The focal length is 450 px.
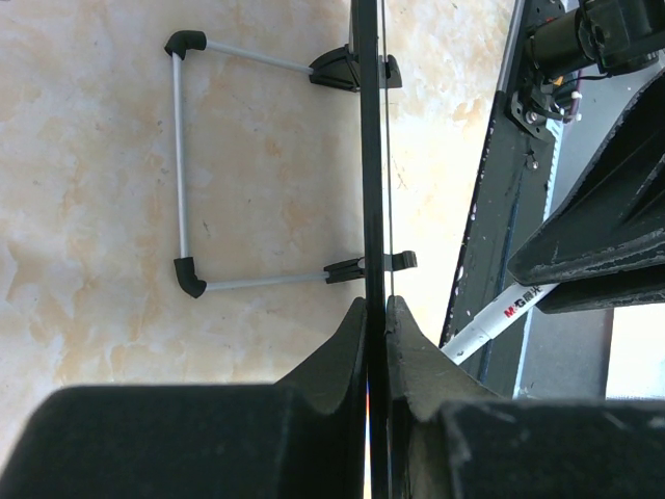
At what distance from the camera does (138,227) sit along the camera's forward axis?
26.4cm

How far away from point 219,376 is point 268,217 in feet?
0.35

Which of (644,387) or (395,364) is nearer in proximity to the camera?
(395,364)

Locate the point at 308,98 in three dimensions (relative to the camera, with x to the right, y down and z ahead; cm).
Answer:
(-1.7, -11.0, 33.1)

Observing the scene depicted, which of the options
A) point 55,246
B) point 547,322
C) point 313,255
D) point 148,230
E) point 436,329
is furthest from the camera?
point 547,322

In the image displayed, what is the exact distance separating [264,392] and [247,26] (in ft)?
1.05

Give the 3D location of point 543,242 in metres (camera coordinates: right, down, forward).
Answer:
(0.070, -0.002, 0.143)

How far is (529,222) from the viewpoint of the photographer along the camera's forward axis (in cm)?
48.3

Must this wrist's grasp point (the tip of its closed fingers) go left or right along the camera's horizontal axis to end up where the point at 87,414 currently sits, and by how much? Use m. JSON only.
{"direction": "left", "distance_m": 0.034}

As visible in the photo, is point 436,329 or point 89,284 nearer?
point 89,284

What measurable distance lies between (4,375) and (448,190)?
34.3 centimetres

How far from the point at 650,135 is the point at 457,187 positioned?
290 mm

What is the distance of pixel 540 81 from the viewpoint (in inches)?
19.42

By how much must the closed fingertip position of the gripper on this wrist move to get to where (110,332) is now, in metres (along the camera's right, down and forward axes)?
(-0.134, 0.025, 0.106)

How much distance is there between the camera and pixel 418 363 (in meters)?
0.09

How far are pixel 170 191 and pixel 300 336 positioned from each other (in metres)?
0.13

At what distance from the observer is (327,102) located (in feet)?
1.12

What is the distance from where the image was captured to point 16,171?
0.23 m

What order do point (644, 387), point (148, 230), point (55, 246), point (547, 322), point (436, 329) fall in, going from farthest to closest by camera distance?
point (644, 387) → point (547, 322) → point (436, 329) → point (148, 230) → point (55, 246)

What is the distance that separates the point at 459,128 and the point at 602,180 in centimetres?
30.5

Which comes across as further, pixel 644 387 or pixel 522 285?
pixel 644 387

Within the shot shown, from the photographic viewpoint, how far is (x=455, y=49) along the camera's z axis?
431 mm

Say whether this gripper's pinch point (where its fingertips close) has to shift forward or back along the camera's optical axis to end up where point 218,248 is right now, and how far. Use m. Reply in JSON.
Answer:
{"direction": "forward", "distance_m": 0.141}

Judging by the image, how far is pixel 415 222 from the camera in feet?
1.27

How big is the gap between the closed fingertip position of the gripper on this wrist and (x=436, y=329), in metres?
0.27

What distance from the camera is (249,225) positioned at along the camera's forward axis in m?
0.30

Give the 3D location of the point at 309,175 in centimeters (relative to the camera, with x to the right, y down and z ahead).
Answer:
(-1.6, -5.4, 32.9)
